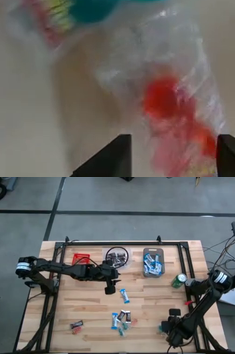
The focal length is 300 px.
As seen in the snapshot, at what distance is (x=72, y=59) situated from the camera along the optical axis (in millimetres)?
112

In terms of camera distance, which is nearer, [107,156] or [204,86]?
[107,156]

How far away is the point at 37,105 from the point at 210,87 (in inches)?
2.59

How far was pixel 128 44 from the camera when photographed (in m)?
0.109

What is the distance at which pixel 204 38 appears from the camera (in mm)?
107

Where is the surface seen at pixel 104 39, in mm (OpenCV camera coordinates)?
(-4, -17, 109)

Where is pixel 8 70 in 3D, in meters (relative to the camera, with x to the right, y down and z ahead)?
(-0.038, -0.006, 0.114)

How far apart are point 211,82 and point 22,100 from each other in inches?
2.80

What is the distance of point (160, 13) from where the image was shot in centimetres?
10.5

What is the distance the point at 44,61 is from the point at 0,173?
0.052m

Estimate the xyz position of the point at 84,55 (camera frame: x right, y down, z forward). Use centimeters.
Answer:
(-1.1, -1.2, 11.1)

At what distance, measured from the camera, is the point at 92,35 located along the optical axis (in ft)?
0.355

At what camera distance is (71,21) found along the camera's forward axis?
0.333 ft

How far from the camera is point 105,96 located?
116mm

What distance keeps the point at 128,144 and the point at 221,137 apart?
0.032 meters

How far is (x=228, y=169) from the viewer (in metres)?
0.088

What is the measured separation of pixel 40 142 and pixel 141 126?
0.133ft

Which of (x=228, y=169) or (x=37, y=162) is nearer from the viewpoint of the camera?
(x=228, y=169)

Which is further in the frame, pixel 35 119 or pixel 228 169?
pixel 35 119

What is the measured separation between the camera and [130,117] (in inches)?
4.66
